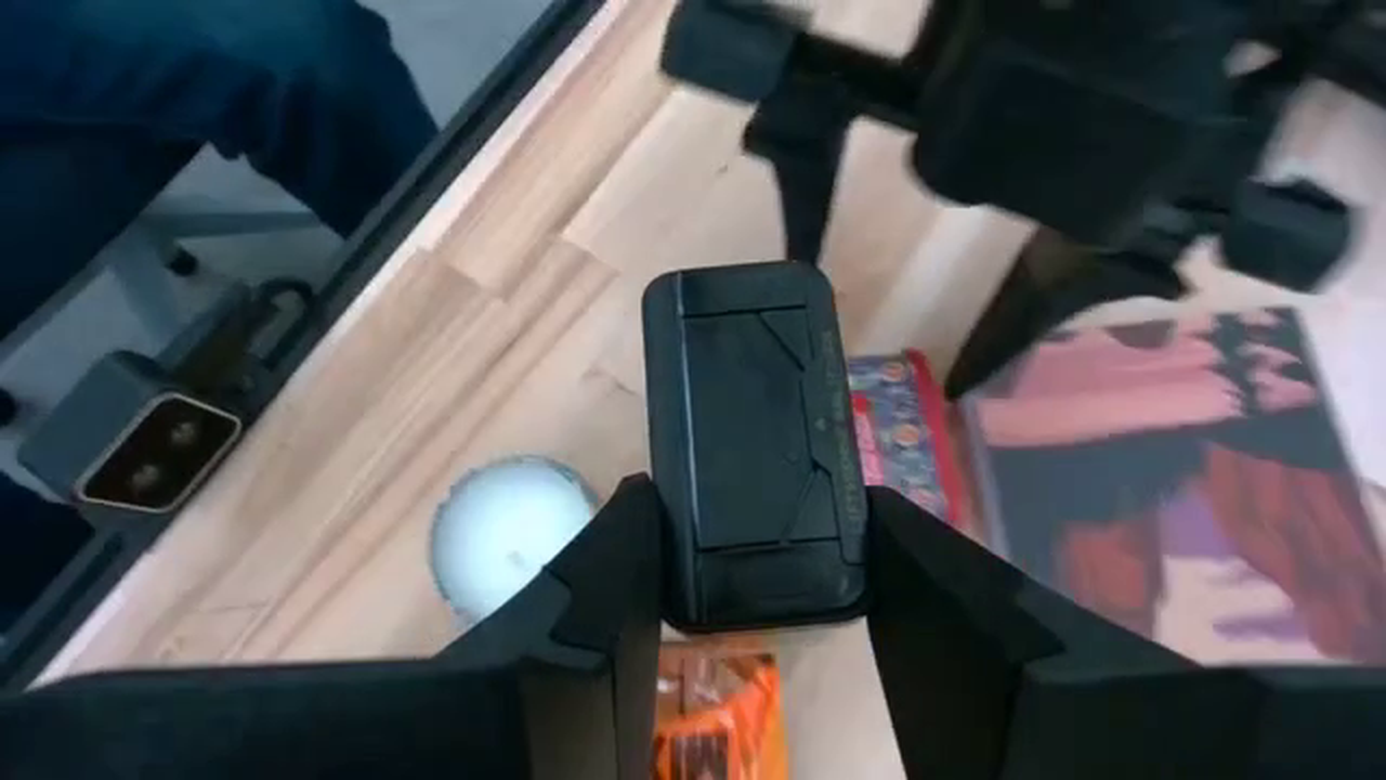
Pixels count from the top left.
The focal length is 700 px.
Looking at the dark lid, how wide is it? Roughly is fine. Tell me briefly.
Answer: It's about 30 mm across.
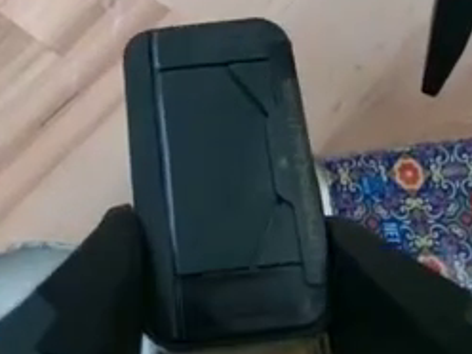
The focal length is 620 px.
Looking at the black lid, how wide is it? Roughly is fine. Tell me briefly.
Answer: It's about 30 mm across.
